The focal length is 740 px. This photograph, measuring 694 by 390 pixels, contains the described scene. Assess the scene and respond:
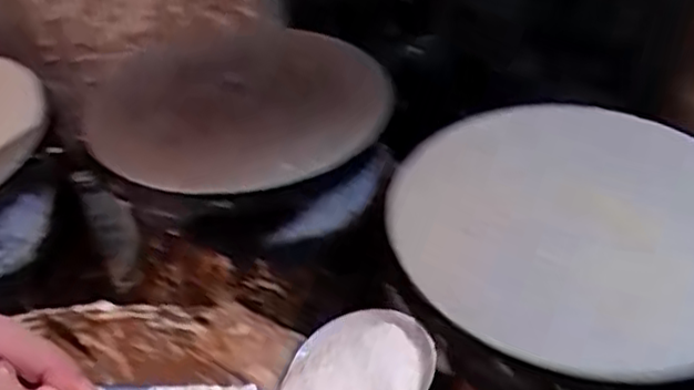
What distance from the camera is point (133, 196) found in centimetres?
86.0

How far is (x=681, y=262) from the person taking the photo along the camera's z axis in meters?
0.821

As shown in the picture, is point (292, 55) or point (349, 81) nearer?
point (349, 81)

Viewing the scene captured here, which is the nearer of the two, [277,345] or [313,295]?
[277,345]

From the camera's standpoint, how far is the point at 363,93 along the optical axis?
3.155 ft

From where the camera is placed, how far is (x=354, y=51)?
1068 mm

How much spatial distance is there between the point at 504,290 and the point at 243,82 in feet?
1.690

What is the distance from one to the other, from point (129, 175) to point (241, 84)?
259 millimetres

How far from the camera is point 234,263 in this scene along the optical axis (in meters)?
0.912

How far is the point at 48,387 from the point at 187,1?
1247 millimetres

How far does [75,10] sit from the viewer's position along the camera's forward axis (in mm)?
1495

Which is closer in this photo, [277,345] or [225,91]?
[277,345]

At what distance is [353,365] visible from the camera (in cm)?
46.1

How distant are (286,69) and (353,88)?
142mm

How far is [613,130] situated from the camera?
0.881 metres

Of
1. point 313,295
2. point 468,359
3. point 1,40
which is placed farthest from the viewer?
point 1,40

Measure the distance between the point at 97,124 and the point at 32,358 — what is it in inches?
24.92

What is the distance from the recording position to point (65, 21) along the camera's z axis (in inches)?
58.35

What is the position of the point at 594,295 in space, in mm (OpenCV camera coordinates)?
(232, 94, 690)

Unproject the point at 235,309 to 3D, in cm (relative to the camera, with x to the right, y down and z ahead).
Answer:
(-12.1, 12.4, 80.0)

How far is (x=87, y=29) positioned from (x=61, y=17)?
0.177ft

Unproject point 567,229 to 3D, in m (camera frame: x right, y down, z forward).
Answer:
(0.206, 0.033, 0.690)

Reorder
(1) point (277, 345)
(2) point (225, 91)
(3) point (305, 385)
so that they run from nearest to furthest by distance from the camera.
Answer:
(3) point (305, 385), (1) point (277, 345), (2) point (225, 91)
